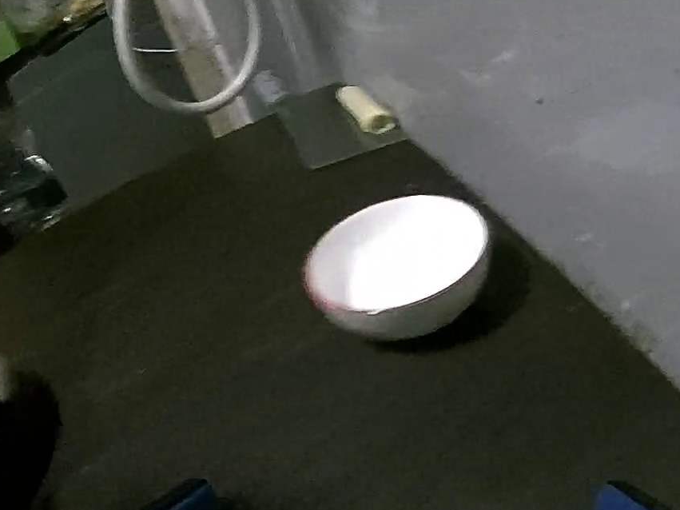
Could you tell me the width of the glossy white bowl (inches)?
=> 3.3 inches or so.
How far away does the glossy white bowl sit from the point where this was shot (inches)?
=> That's 10.7 inches.
